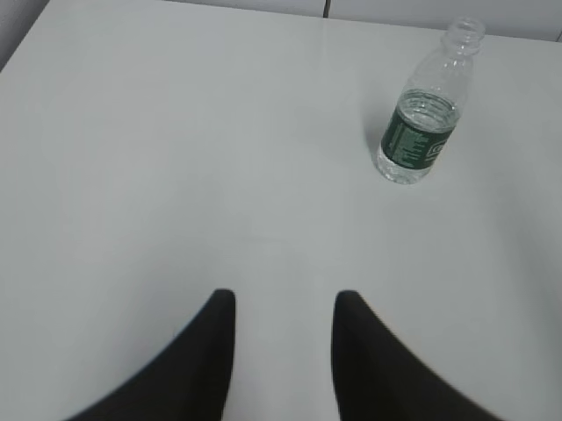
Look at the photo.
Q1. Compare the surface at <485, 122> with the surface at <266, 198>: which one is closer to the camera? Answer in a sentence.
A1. The nearer one is the surface at <266, 198>.

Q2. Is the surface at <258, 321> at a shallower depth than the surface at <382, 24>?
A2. yes

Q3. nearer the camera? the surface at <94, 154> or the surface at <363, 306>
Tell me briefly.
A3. Closer: the surface at <363, 306>

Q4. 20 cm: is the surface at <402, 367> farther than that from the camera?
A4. no

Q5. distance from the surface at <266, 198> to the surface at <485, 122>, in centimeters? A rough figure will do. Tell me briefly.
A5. Roughly 31 cm in a straight line.

